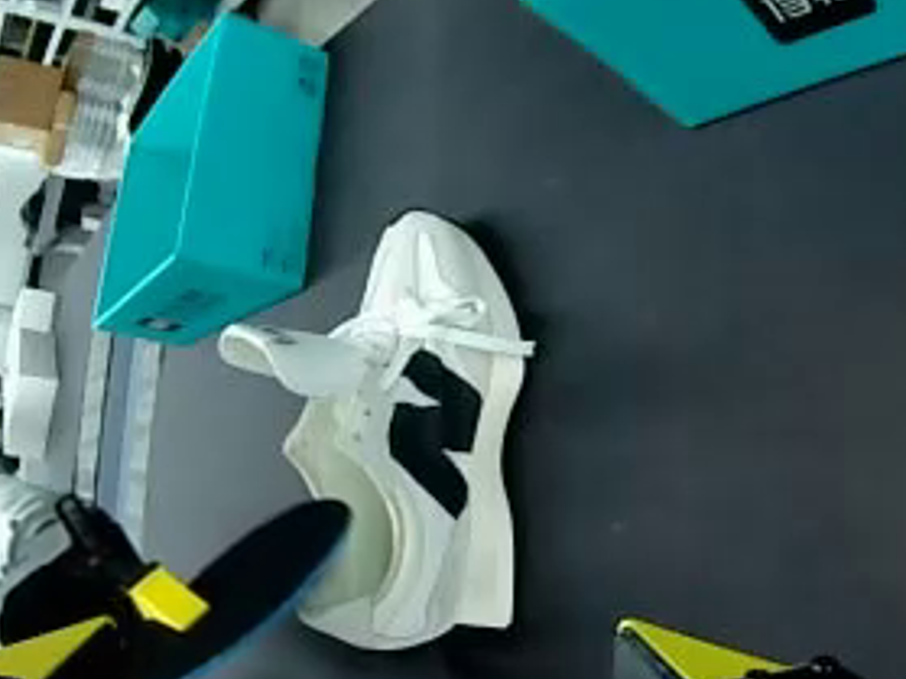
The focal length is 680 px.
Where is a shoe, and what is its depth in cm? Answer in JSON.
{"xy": [407, 394], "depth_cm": 39.3}
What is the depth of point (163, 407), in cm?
101.9
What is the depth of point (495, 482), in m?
0.406
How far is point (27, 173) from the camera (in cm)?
440.7
